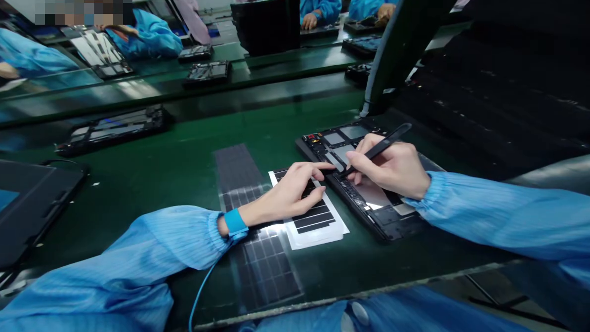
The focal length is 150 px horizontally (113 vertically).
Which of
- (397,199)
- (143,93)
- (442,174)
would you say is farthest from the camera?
(143,93)

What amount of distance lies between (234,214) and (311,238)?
0.109 meters

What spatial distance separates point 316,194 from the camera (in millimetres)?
199

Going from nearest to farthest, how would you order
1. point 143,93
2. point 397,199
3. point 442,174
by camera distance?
point 442,174 < point 397,199 < point 143,93

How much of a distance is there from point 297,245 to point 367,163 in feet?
0.521

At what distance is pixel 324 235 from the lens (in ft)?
0.654

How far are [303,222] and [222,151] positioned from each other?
0.245m

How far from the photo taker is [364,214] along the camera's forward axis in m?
0.198

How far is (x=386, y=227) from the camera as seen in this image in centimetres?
18.4

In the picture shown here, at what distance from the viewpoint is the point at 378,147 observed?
0.570 feet

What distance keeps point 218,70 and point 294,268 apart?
2.751 feet

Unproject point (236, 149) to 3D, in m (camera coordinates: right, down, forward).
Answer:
(-0.124, -0.046, 0.319)

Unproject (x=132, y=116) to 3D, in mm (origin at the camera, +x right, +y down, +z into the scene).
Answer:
(-461, -185, 409)

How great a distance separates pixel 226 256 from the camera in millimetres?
190

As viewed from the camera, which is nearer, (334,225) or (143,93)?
(334,225)

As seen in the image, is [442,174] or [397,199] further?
[397,199]

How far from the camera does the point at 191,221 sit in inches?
6.57

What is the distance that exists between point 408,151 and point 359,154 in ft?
0.147

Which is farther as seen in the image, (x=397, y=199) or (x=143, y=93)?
(x=143, y=93)

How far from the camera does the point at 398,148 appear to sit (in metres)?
0.167

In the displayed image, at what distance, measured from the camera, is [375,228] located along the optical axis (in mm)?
187

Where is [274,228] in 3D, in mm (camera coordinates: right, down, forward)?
(-29, 118, 212)

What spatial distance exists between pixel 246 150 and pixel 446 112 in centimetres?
34.8
